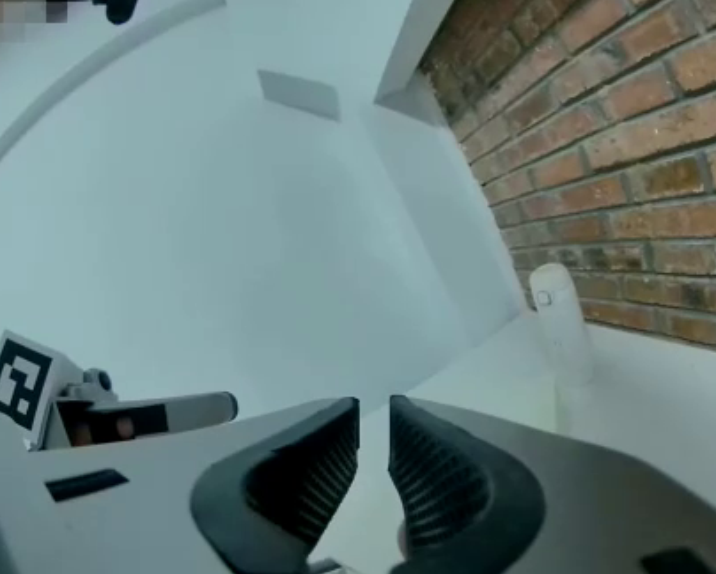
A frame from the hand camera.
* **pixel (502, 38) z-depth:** 32.2 cm
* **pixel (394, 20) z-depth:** 33.2 cm
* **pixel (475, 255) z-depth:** 66.0 cm
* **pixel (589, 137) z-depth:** 29.9 cm
